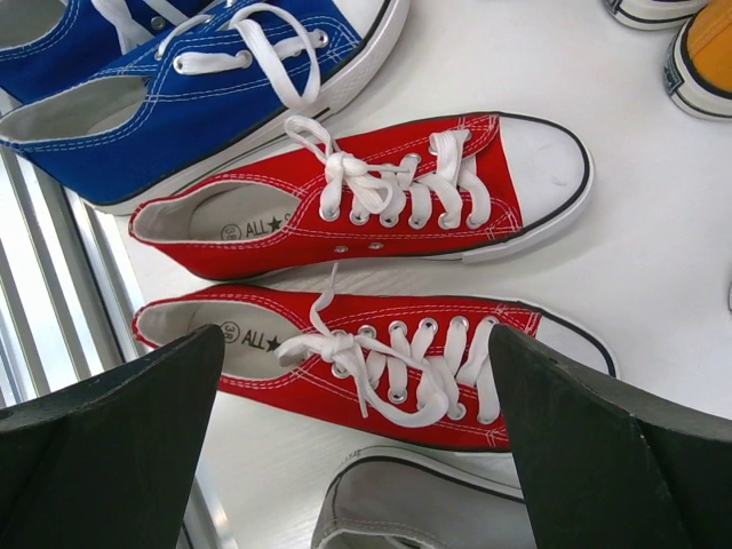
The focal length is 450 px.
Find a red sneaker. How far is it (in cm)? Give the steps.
Position in the image: (469, 188)
Opposite edges: (140, 207), (592, 174)
Apparent span = √((592 − 140)² + (207 − 174)²) = 453 px
True span ≈ 23.8 cm
Depth = focal length × true span ÷ apparent span = 450 × 23.8 ÷ 453 = 23.6 cm
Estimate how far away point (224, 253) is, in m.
0.236
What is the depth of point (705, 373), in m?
0.262
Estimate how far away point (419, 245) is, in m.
0.245
